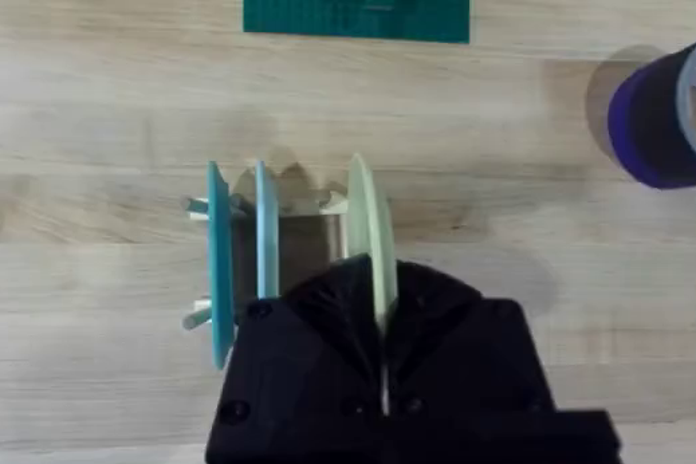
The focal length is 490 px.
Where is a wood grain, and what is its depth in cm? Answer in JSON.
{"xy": [106, 93], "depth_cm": 33.2}
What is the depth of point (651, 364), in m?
0.375
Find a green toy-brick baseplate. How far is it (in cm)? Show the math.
Location: (433, 20)
Opposite edges: (244, 21), (468, 21)
Size in pixels = 468 - 244 = 224 px
Physical size ≈ 16.0 cm
Distance from the camera = focal length * physical size / size in pixels = 490 * 16.0 / 224 = 35.0 cm
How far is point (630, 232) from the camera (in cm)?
37.4
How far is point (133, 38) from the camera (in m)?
0.334
